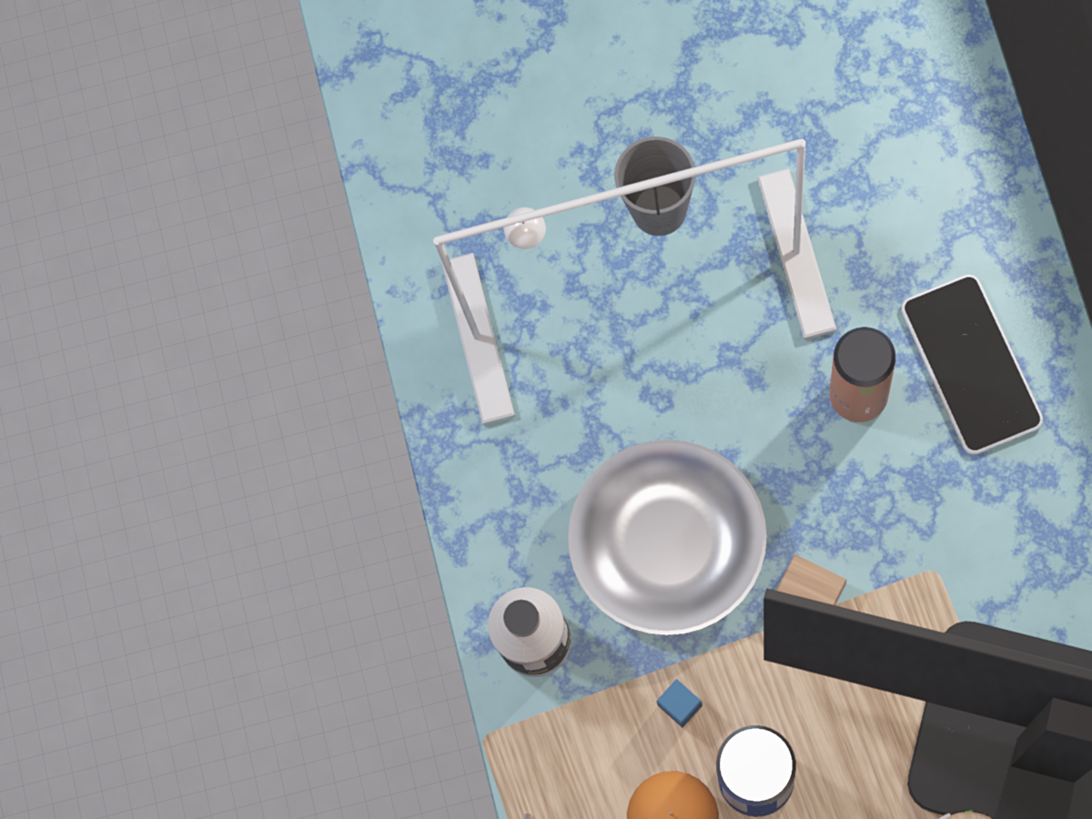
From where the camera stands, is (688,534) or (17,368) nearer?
(688,534)

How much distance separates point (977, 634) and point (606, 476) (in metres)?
0.35

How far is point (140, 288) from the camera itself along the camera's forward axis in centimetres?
313.7

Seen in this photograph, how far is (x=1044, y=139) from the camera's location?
2729 millimetres

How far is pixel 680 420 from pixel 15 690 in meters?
1.18

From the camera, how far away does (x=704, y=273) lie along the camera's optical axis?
2.23 metres

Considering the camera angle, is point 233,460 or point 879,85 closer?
point 879,85

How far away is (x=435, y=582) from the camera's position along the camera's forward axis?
3.01 metres

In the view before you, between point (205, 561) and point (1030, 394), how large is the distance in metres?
1.24

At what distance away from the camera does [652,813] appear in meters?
2.05

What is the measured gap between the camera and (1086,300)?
8.952 feet

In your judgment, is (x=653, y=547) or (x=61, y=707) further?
(x=61, y=707)

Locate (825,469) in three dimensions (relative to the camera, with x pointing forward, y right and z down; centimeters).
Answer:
(218.0, 25.1, 5.3)

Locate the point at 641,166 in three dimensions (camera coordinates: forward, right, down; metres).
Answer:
(2.078, 0.081, -0.207)

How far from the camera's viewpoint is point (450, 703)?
2.97m

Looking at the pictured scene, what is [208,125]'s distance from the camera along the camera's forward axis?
3.19 m

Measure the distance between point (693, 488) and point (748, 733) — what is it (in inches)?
10.37

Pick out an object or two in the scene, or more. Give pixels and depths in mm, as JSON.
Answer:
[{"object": "ball", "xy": [525, 231], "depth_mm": 1963}, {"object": "phone", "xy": [972, 365], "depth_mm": 2183}]
